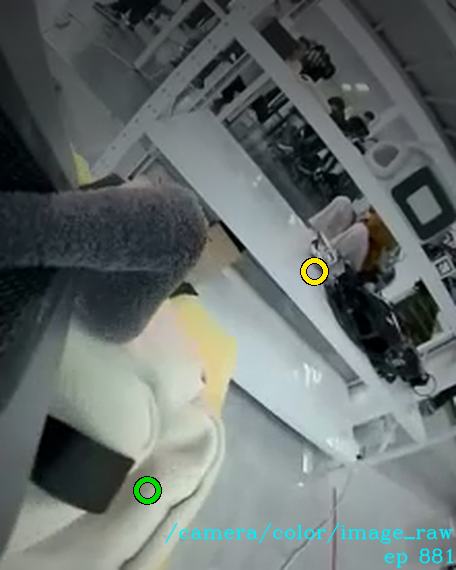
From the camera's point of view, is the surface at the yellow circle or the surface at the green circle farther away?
surface at the yellow circle
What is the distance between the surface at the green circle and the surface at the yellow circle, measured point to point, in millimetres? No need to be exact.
1182
